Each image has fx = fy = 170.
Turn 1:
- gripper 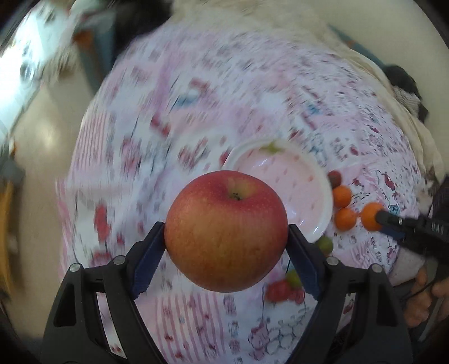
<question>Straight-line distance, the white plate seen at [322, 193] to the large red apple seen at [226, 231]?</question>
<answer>26.5 cm or so.</answer>
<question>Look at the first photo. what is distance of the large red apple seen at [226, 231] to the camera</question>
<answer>That's 8.2 cm.</answer>
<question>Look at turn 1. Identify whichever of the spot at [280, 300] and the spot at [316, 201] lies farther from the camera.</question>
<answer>The spot at [316, 201] is deeper.</answer>
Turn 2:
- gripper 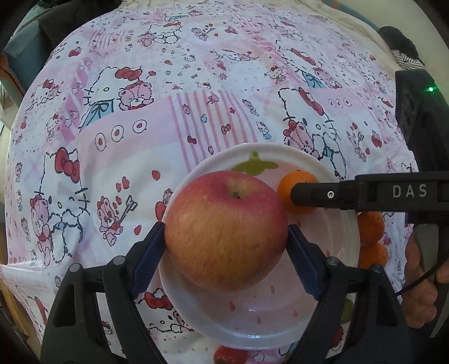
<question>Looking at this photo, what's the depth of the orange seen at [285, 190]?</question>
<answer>Approximately 15.5 cm.</answer>
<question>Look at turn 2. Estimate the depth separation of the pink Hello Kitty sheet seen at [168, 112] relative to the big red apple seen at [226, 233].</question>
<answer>Looks like 8.3 cm.</answer>
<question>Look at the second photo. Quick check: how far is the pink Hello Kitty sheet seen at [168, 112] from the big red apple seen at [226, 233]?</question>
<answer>I get 13.7 cm.</answer>
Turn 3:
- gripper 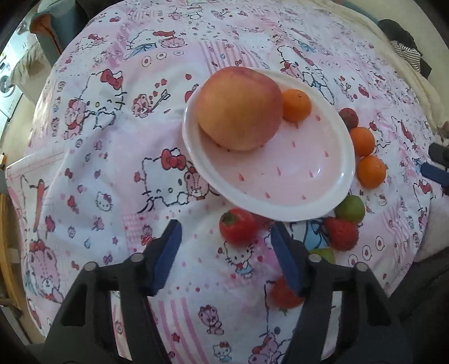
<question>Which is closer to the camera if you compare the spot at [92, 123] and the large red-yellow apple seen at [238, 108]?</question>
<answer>The large red-yellow apple seen at [238, 108] is in front.</answer>
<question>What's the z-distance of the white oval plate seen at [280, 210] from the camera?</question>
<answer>Around 13.9 cm.</answer>
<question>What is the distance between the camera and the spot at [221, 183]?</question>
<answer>It's roughly 14.1 cm from the lens.</answer>
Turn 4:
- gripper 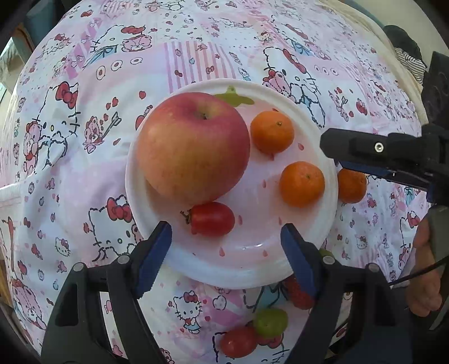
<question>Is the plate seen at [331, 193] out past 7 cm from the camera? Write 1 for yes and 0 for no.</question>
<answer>1</answer>
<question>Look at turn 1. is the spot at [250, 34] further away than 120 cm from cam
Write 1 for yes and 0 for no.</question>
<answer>0</answer>
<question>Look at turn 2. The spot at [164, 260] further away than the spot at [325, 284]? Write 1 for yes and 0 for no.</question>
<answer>1</answer>
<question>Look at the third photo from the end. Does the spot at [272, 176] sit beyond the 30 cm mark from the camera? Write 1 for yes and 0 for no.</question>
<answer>0</answer>
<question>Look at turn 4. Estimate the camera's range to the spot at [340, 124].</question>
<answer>Roughly 19.6 cm.</answer>
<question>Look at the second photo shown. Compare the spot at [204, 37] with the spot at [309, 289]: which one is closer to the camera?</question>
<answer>Closer: the spot at [309, 289]</answer>
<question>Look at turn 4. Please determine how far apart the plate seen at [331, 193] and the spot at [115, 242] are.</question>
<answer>Just about 20.9 cm.</answer>
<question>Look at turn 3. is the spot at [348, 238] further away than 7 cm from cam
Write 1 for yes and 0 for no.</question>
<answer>1</answer>
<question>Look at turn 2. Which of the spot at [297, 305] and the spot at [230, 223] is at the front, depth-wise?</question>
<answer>Pretty sure it's the spot at [230, 223].</answer>
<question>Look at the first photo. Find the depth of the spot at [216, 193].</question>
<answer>It's roughly 9.5 cm from the lens.</answer>
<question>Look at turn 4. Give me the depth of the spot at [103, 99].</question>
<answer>Close to 13.4 cm.</answer>
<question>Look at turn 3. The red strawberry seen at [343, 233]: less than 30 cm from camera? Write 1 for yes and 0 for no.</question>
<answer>1</answer>
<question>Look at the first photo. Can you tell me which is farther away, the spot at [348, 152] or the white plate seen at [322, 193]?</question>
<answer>The spot at [348, 152], by depth.</answer>
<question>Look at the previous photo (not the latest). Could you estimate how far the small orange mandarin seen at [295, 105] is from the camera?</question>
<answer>I'd say 17.5 cm.</answer>
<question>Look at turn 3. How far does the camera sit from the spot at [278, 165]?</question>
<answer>17.8 cm or so.</answer>
